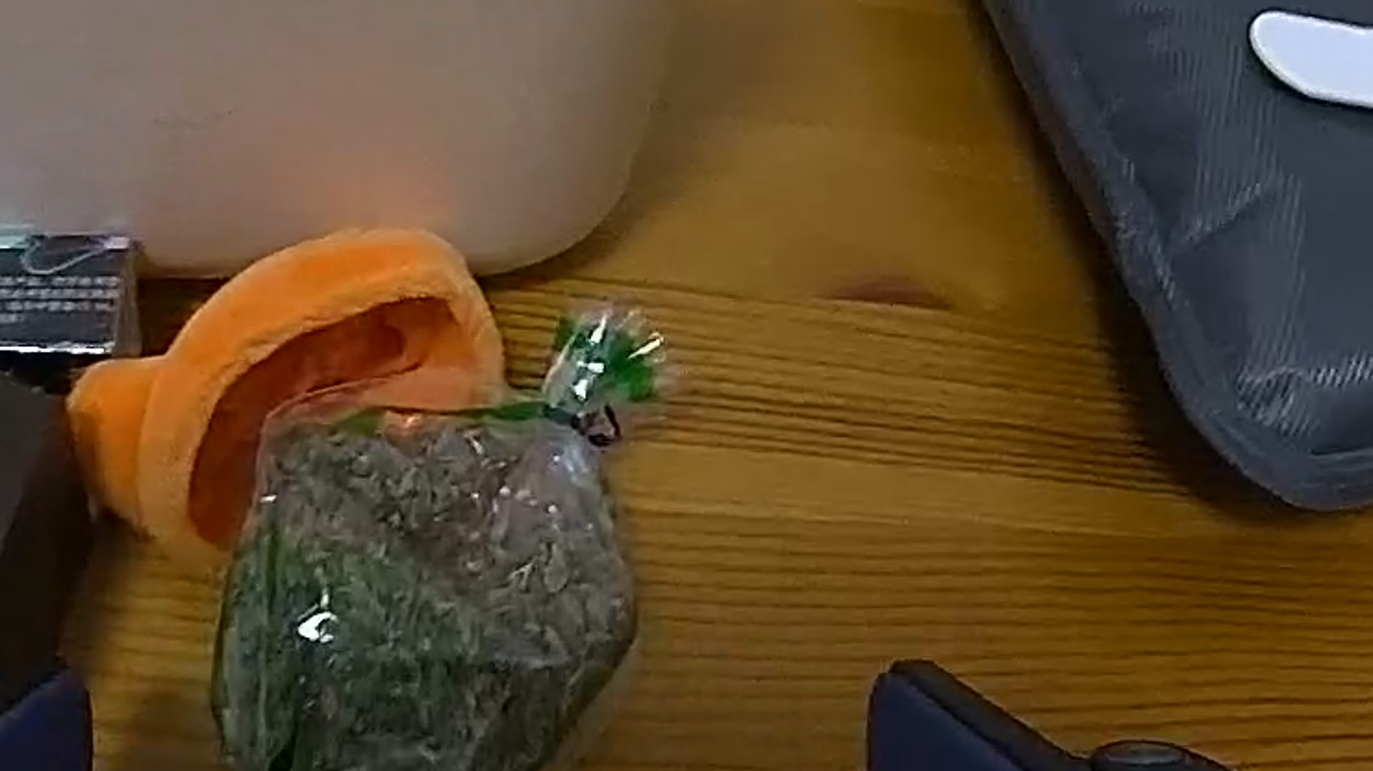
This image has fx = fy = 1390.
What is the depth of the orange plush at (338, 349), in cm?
18.7
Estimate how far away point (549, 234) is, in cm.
22.1
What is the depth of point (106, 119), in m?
0.185
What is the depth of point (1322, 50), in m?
0.218
